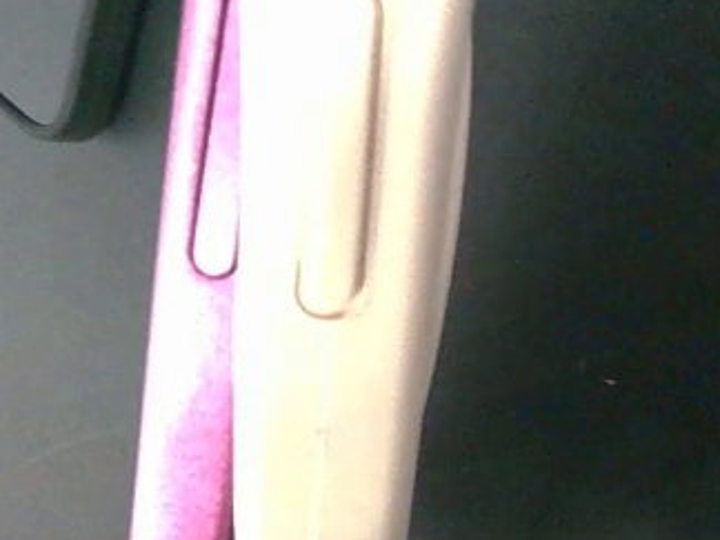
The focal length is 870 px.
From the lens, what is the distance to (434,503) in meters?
0.140

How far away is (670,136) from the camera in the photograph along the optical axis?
112 mm

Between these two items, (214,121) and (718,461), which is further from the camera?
(718,461)

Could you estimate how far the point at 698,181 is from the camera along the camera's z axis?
4.35 inches

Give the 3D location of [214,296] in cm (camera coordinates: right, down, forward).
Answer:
(-1.1, 0.2, 6.3)

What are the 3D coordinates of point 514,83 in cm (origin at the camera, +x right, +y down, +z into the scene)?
(2.2, -2.6, 12.6)

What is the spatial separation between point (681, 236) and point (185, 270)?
0.073m

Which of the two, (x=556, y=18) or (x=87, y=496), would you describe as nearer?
(x=556, y=18)

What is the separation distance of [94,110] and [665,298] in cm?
12.1

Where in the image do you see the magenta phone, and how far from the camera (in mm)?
(187, 372), 64 mm

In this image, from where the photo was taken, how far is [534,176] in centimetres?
12.5

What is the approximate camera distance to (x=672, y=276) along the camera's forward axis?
0.371 feet

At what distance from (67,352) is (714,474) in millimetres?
152

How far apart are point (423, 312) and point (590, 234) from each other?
0.071 meters

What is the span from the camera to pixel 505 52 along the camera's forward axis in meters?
0.126

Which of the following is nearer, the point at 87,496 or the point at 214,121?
the point at 214,121

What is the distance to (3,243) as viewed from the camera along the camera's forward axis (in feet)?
0.733

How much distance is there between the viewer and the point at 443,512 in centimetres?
13.9
